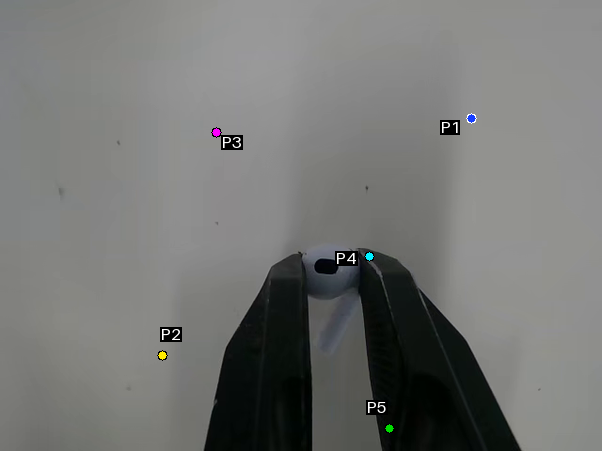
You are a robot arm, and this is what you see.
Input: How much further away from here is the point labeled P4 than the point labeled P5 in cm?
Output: About 2.6 centimetres.
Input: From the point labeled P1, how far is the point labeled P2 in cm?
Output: About 11.4 centimetres.
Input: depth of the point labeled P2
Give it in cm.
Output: About 10.9 centimetres.
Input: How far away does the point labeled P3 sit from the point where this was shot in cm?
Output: About 10.3 centimetres.
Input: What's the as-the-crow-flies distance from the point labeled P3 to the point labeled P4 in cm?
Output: About 5.4 centimetres.
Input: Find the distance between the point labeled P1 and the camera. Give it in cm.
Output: About 10.6 centimetres.
